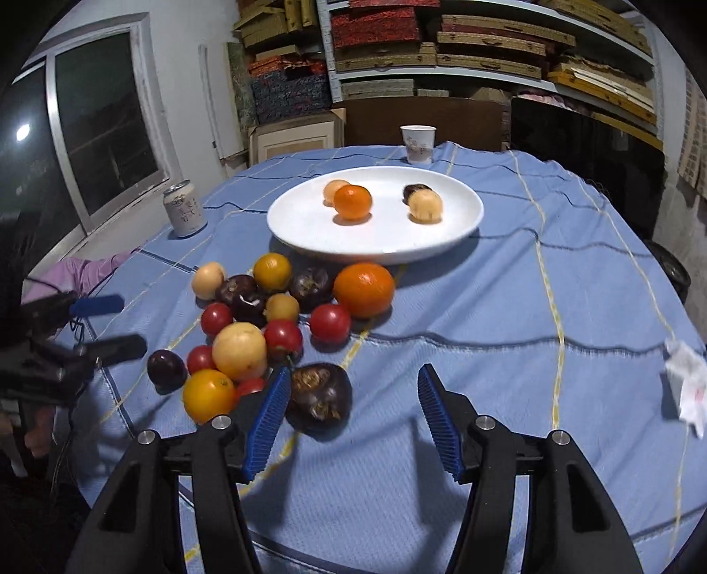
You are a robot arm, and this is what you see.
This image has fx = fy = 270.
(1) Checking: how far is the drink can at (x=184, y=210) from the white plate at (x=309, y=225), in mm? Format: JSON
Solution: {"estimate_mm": 238}
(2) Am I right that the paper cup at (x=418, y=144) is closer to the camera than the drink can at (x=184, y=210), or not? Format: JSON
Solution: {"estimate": false}
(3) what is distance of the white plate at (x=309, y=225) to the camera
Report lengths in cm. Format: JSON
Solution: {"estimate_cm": 32.7}
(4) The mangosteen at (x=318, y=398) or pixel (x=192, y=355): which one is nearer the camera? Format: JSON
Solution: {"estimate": "mangosteen at (x=318, y=398)"}
